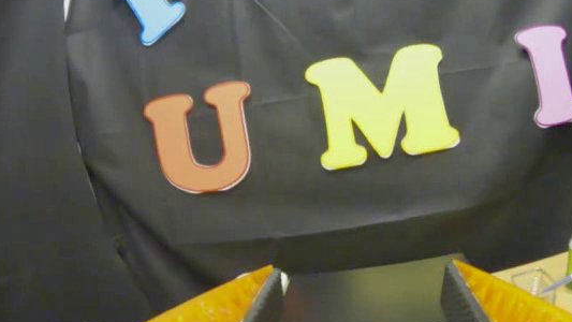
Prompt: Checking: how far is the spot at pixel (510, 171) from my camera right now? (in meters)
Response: 0.738

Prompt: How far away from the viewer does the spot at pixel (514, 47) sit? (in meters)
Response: 0.736

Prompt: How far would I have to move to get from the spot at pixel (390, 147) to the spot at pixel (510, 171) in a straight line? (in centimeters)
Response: 31.5

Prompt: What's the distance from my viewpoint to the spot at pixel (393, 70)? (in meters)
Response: 0.827

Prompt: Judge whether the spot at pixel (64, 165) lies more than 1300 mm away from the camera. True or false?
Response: False

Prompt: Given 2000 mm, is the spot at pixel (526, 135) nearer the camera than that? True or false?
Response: True

